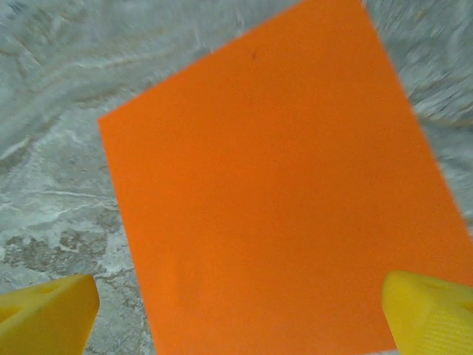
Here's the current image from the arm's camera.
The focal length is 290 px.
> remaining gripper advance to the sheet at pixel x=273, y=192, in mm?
81
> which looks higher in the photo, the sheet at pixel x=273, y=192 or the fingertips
The sheet at pixel x=273, y=192.
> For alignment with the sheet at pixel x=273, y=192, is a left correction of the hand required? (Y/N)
N.
